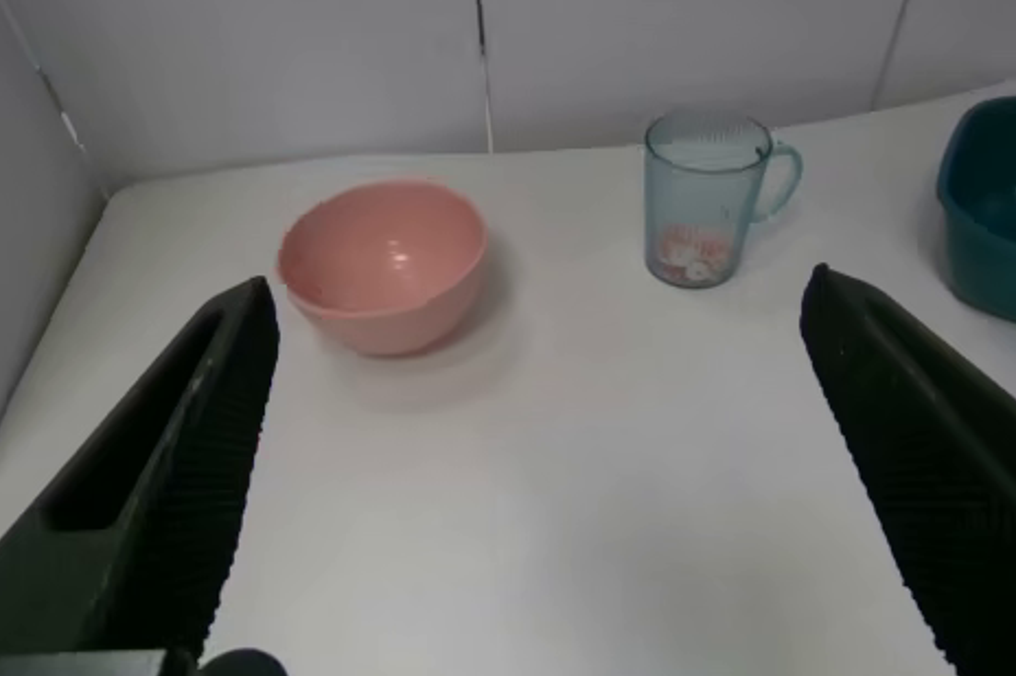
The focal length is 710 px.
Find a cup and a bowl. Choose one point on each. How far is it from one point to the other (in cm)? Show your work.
Cup: at (706, 195), depth ≈ 46.9 cm
Bowl: at (386, 263), depth ≈ 56.2 cm
Difference across the image ≈ 22.8 cm
Depth difference = 56.2 - 46.9 = 9.3 cm
Total distance = √(difference across the image² + depth difference²) = √(22.8² + 9.3²) = 24.6 cm
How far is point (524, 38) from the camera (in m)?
0.659
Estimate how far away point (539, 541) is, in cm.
39.9
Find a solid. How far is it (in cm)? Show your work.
Position in the image: (695, 257)
Opposite edges: (656, 253), (735, 259)
Apparent span = √((735 - 656)² + (259 - 253)²) = 79 px
Real span ≈ 5.6 cm
Depth = focal length · real span / apparent span = 710 · 5.6 / 79 = 50.3 cm
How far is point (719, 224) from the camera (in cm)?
48.5
